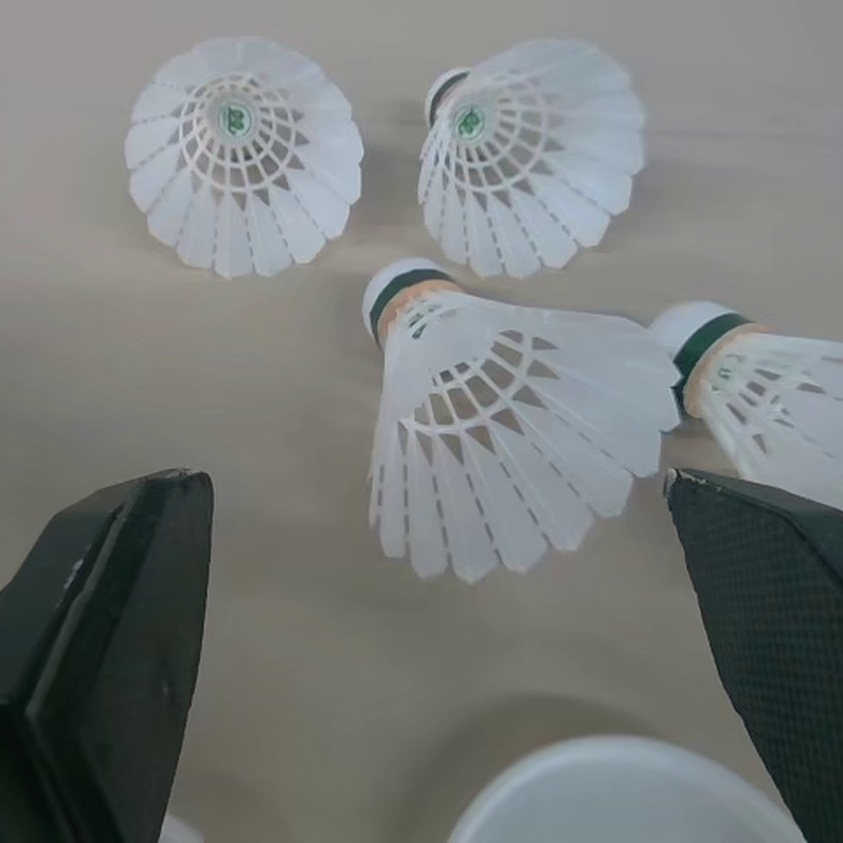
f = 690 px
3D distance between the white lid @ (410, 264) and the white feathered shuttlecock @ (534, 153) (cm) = 5.7
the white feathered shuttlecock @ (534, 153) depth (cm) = 22.0
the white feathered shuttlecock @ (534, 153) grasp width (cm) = 7.1
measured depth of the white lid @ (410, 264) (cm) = 21.1
